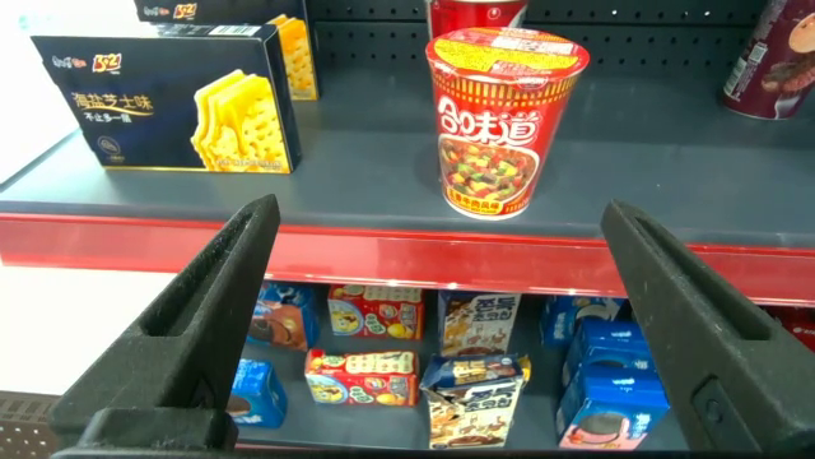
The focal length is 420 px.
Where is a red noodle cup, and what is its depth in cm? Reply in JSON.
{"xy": [507, 121], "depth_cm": 23.5}
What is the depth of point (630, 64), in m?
0.48
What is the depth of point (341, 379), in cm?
55.1
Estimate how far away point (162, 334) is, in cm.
8.1
